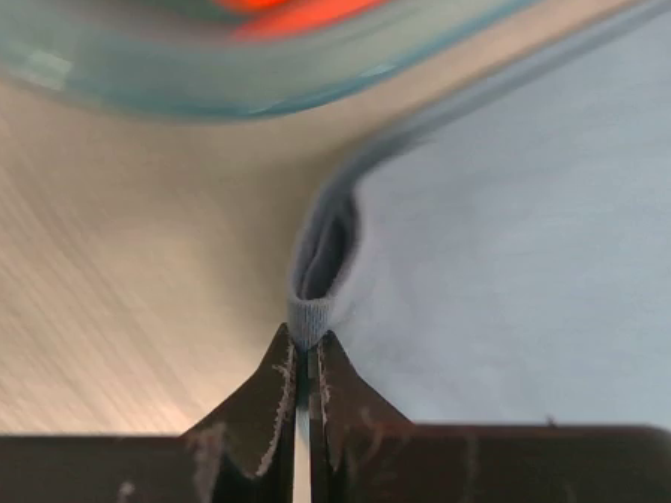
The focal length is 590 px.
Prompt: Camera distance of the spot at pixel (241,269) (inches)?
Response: ~8.2 in

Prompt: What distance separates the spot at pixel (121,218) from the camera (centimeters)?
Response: ~18.9 cm

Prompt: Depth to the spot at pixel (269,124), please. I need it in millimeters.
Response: ~201 mm

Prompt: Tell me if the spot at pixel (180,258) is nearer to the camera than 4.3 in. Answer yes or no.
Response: No

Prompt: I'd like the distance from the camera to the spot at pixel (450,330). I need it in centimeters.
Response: ~25.0 cm

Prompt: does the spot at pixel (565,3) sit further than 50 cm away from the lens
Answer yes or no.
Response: No

